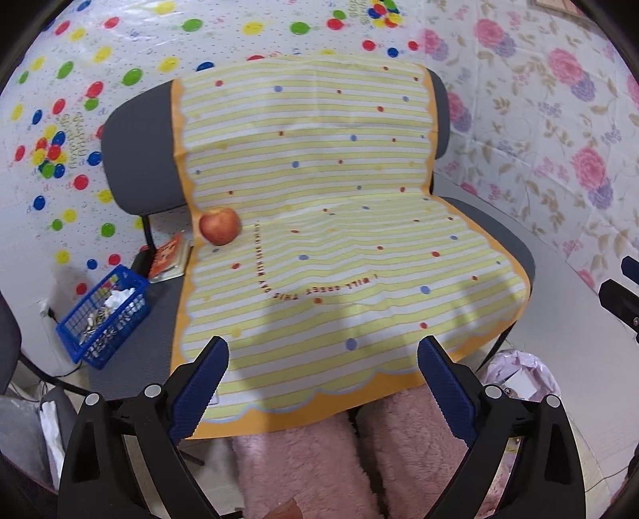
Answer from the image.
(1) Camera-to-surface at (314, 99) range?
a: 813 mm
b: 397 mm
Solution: b
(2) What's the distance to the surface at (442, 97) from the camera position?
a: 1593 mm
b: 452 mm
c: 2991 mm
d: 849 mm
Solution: b
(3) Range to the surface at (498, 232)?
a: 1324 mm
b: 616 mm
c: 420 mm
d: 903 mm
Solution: c
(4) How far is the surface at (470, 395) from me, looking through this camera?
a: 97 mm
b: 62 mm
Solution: b
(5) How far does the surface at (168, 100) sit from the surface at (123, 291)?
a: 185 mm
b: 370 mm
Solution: b
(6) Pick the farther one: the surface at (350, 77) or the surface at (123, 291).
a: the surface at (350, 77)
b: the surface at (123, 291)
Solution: a
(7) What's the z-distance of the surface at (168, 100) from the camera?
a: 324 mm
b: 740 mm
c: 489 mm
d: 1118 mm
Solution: a
